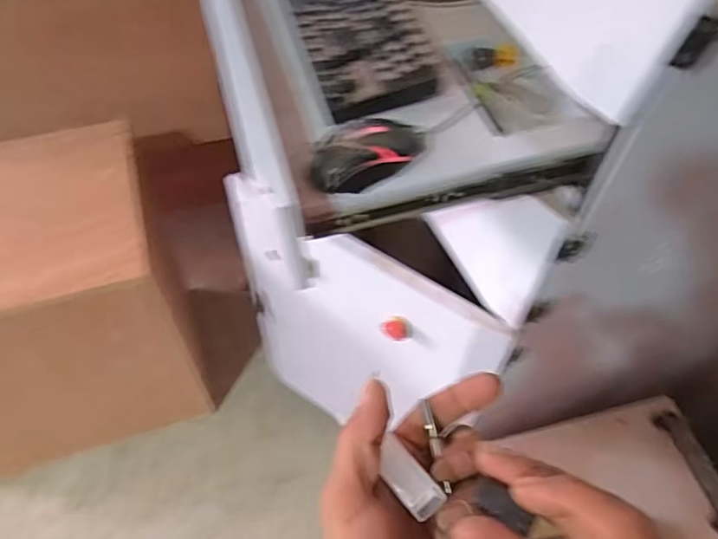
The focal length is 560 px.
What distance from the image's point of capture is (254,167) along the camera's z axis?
1.526ft

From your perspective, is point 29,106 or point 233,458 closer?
point 233,458

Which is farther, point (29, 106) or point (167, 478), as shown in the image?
point (29, 106)

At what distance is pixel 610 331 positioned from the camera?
91.4cm

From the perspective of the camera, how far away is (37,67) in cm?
153.2

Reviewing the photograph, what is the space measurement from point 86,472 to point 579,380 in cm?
121.6

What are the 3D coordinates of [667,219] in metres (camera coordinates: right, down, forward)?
(0.367, -0.059, 0.664)

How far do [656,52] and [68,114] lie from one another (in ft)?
5.38

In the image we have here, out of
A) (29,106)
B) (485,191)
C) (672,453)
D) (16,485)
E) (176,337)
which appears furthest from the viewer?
(29,106)

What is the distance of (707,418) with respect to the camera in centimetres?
125.5

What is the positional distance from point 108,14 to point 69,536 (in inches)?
53.10

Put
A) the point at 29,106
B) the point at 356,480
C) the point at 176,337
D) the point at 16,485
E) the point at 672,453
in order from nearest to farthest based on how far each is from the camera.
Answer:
the point at 356,480, the point at 672,453, the point at 176,337, the point at 16,485, the point at 29,106

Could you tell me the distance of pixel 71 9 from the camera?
4.815 feet

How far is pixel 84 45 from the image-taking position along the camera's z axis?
155.0cm

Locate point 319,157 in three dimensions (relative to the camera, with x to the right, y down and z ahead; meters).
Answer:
(-0.036, -0.100, 0.498)

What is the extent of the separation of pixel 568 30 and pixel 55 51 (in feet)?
4.94

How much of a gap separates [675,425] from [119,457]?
4.226 ft

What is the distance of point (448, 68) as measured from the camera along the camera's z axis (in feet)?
2.01

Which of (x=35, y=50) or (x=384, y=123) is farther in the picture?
(x=35, y=50)

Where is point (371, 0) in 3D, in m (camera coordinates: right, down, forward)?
(0.013, -0.298, 0.619)

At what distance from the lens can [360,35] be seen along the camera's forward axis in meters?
0.59

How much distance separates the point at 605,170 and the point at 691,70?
0.11 meters

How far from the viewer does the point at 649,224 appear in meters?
0.67
